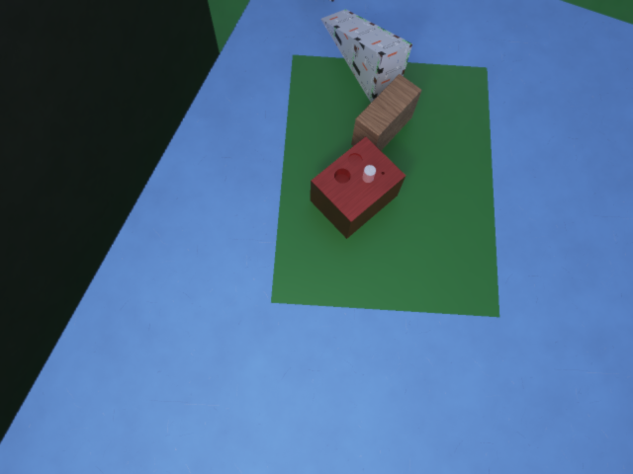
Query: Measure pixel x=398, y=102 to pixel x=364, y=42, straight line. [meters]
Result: 0.099 m.
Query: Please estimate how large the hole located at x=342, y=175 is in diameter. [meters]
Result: 0.021 m.
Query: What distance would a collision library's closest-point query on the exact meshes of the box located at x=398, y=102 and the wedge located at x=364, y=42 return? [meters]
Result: 0.010 m.
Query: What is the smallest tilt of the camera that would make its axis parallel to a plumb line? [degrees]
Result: 19°.
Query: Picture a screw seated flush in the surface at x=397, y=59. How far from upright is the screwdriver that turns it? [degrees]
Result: 90°.
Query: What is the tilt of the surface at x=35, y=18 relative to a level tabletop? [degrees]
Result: 90°.
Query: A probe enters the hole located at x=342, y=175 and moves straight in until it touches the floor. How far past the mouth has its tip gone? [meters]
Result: 0.017 m.
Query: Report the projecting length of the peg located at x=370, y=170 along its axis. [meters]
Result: 0.021 m.
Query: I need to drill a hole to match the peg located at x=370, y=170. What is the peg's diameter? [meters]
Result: 0.014 m.
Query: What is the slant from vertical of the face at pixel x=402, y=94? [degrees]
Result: 90°.
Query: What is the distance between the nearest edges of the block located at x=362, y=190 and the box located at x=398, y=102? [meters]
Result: 0.009 m.
